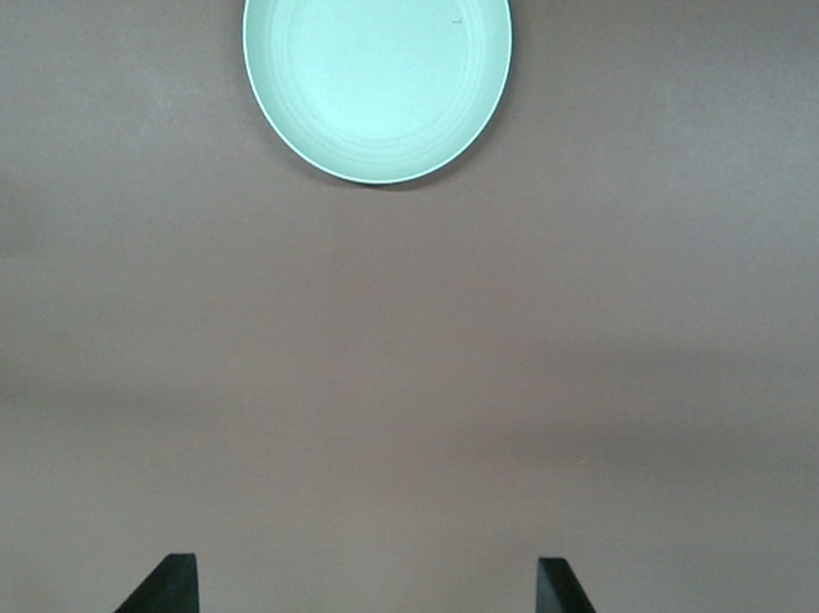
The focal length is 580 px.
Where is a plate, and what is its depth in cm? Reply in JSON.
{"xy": [379, 88], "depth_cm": 51.2}
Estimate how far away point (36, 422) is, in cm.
60.8
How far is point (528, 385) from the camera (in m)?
0.586
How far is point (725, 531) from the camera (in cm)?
62.5
